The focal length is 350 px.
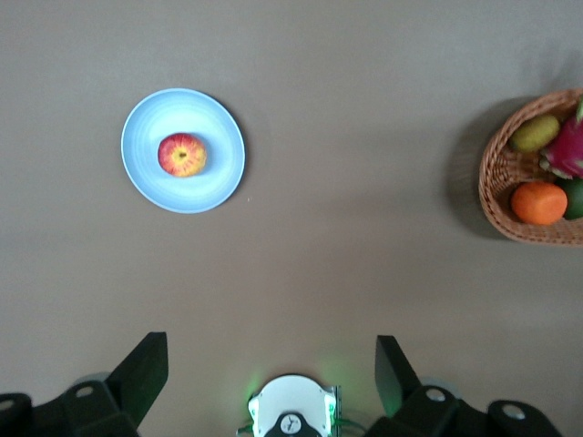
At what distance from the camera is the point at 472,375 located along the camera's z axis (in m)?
0.75

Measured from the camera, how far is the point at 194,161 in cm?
53.2

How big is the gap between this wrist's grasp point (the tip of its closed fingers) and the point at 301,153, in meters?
0.47

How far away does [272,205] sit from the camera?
0.62 metres

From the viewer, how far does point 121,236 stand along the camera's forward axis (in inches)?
25.00

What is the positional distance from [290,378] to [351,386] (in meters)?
0.14

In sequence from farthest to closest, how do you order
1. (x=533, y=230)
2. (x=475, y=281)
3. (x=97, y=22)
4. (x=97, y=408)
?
(x=475, y=281) > (x=533, y=230) > (x=97, y=22) > (x=97, y=408)

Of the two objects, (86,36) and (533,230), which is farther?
(533,230)

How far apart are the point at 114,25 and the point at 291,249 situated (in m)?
0.45

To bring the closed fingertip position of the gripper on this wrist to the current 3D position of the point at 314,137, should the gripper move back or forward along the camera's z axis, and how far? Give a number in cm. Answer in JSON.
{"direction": "forward", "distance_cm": 42.2}

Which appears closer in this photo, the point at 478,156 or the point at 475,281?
the point at 478,156

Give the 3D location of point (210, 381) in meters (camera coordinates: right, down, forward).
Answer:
(-0.177, 0.336, 0.743)

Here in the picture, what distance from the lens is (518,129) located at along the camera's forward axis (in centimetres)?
53.7

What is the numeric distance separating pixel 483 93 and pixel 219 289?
1.870ft

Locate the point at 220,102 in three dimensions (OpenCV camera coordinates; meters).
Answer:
(-0.118, -0.193, 0.566)

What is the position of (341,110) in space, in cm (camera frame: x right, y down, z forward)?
(7.6, -18.2, 57.3)

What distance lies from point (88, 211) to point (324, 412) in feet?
1.99

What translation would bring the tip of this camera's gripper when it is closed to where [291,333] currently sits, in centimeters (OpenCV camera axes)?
(0.5, 16.1, 54.4)

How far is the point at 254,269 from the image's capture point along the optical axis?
2.168 ft

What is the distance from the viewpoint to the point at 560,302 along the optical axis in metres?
0.70

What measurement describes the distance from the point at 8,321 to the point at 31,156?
1.129 feet

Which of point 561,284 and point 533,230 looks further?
point 561,284

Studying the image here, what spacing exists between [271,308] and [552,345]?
1.943 ft

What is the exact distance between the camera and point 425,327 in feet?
2.33

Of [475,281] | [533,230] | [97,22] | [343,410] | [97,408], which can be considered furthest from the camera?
[343,410]

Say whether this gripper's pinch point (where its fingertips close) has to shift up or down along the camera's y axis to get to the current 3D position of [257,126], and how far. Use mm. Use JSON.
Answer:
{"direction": "up", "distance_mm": 220}

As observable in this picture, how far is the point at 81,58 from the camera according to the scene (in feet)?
1.77
